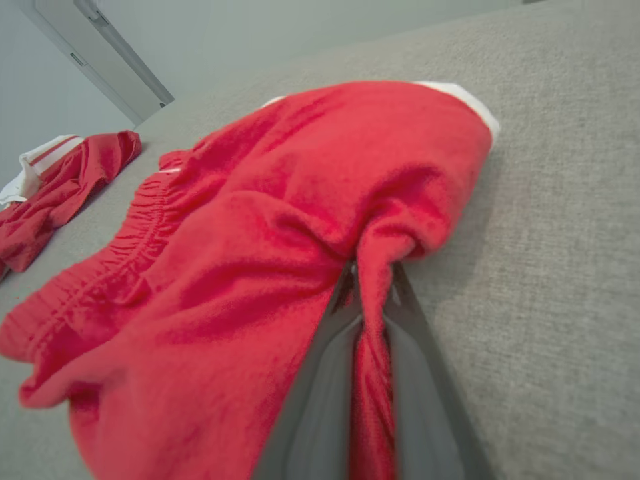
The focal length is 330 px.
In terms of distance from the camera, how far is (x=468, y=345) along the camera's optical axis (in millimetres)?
90

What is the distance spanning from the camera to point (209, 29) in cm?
78.0

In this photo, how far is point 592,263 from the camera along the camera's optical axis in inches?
3.36

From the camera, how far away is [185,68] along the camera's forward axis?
3.034 ft

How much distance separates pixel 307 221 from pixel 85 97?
1090mm

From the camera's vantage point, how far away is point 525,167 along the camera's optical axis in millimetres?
117

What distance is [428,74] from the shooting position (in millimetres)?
196

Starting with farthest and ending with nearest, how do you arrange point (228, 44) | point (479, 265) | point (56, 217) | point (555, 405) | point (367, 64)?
point (228, 44) > point (56, 217) > point (367, 64) > point (479, 265) > point (555, 405)

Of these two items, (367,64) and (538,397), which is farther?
(367,64)

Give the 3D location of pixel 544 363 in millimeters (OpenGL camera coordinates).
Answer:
(58, -32, -78)

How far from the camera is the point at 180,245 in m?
0.122

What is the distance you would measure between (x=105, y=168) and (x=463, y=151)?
14.20 inches

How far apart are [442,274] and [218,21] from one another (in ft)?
2.798

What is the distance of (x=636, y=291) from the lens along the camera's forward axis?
0.076 meters

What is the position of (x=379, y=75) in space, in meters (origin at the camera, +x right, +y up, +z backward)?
(0.041, 0.116, -0.226)

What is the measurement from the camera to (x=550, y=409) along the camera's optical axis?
72 millimetres

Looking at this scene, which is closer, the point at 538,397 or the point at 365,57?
the point at 538,397

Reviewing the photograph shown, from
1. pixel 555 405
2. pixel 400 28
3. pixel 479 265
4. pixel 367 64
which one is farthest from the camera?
pixel 400 28

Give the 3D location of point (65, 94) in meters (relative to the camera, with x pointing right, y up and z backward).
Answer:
(-0.643, 0.369, -0.885)

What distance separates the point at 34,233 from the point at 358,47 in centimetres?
34.1

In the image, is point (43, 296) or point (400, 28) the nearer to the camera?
point (43, 296)

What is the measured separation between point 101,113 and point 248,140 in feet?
3.402

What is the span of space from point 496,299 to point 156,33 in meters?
1.054
